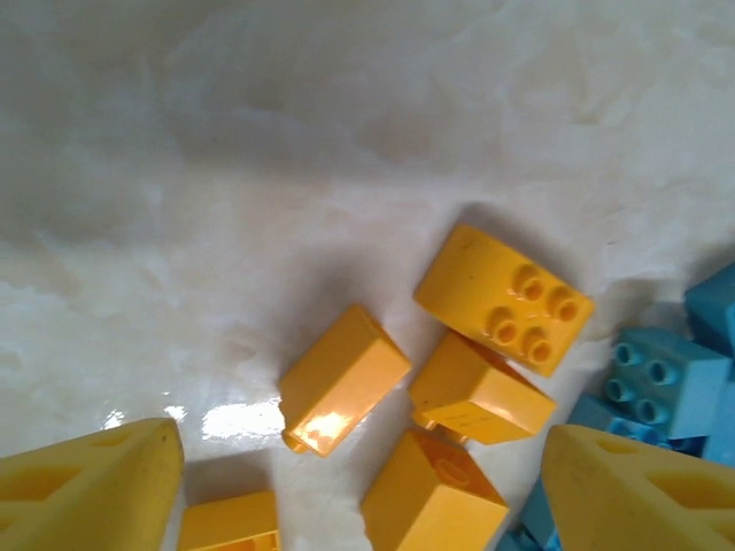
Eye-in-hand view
If arms enter from the left and right edges of the photo and the nearer arm always does the grasp, should the right arm take the yellow lego seen at (480, 287)?
Yes.
Moving your eyes upward from the bottom of the picture, which do you hit first: the yellow lego seen at (480, 287) or the blue brick seen at (667, 379)?
The blue brick.
If I poke the blue brick seen at (667, 379) on its left side, will it slide toward the centre of the photo?
No.
Sweeping right in the camera image, does the gripper travel away from or toward the blue brick seen at (667, 379)?
Toward.
